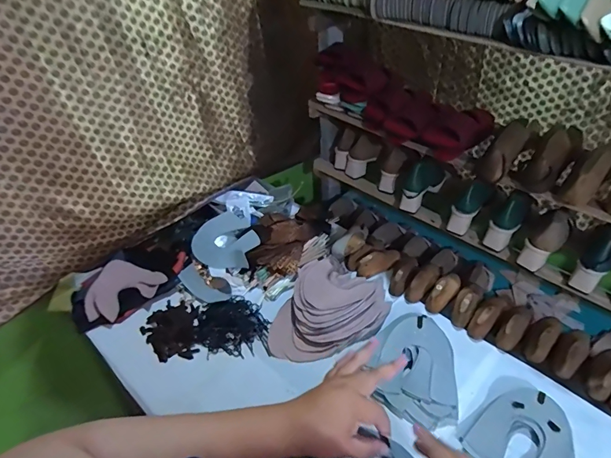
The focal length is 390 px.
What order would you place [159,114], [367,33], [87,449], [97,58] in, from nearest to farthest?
[87,449] → [97,58] → [159,114] → [367,33]

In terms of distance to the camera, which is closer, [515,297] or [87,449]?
[87,449]

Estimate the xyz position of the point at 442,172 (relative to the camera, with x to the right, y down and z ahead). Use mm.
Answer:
(369, -152, 1052)

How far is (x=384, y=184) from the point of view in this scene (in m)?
1.117

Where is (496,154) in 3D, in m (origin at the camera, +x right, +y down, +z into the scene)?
(0.381, -0.148, 0.779)

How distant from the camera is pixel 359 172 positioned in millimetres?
1180

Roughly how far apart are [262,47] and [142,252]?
677 millimetres

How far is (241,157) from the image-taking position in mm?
1242

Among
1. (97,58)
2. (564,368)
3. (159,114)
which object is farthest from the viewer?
(159,114)

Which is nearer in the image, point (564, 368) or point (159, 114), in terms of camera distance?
point (564, 368)

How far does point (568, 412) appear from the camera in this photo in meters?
0.716

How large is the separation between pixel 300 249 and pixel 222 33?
0.594 metres

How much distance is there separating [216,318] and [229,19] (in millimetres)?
751

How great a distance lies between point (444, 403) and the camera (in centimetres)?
74.1

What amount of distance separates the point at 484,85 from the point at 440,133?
1.140 feet

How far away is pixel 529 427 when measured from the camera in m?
0.706

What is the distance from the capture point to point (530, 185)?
0.776 m

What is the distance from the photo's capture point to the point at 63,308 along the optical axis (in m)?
1.012

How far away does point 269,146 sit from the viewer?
129.2 centimetres

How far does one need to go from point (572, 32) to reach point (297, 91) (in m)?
0.776

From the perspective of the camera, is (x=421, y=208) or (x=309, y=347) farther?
(x=421, y=208)

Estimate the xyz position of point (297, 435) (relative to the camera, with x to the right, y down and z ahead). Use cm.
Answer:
(-0.9, 22.7, 43.0)

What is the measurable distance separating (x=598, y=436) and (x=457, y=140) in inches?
24.15
